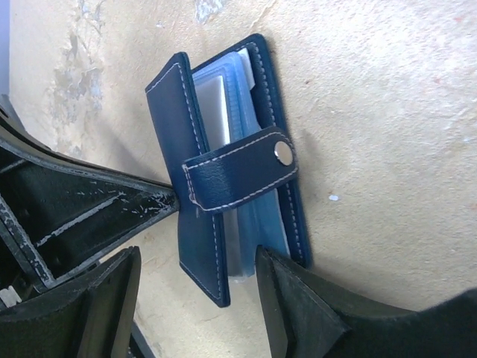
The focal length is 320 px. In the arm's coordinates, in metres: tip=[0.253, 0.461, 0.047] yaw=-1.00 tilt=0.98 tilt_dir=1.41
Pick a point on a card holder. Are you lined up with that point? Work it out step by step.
Card holder: pixel (223, 177)
Where the gripper would land if lowered straight down: (203, 260)
Offset right in the picture ≈ 0.023 m
Offset up in the picture ≈ 0.041 m
Picture right, in the arm's axes = (cos(yaw), sin(yaw)) = (cos(-1.00), sin(-1.00)) = (0.540, -0.841)
Picture up, in the arm's axes = (-sin(yaw), cos(yaw)) = (0.841, 0.540)
Move = offset right · picture right + offset up · picture up = 0.023 · (0.540, -0.841) + 0.041 · (0.841, 0.540) = (0.047, 0.003) m
Target = tip + move = (0.253, 0.461) + (0.047, 0.003) = (0.300, 0.464) m
Length of the move = √(0.047² + 0.003²) = 0.047 m
Lined up (within 0.02 m)? 0.047 ≥ 0.02, so no
